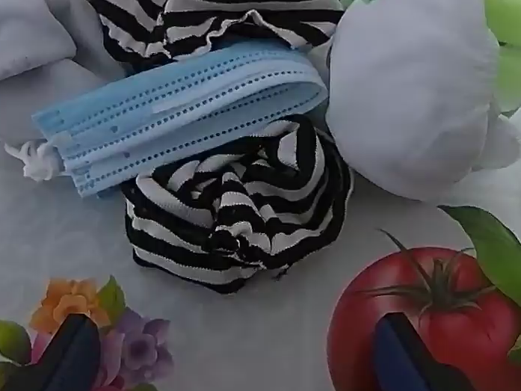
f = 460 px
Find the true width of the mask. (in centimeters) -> 3
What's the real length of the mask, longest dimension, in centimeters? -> 8
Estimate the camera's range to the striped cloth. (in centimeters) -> 12
